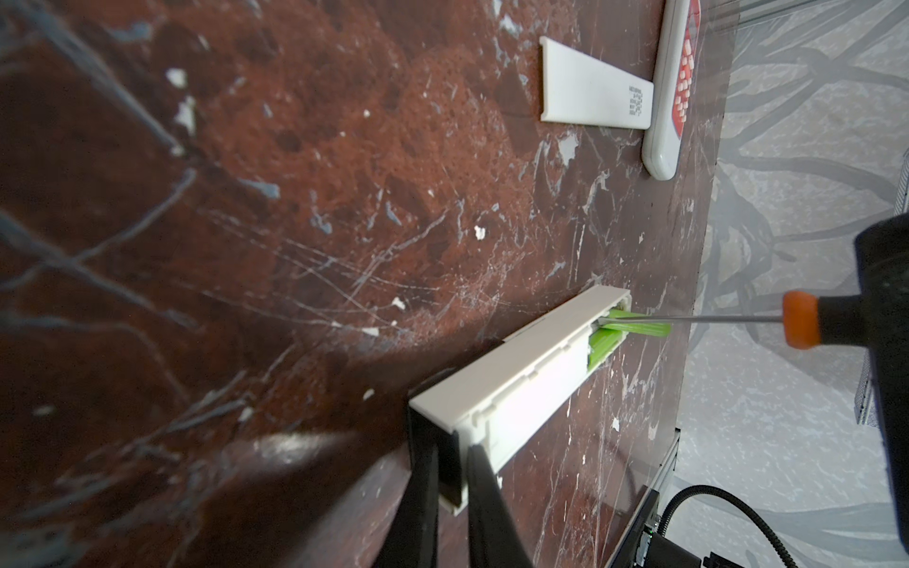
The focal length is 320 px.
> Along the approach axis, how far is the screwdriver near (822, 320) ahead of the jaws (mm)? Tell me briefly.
I'd say 27 mm.
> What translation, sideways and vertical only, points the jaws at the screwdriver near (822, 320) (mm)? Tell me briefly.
The move is 124 mm right and 30 mm up.
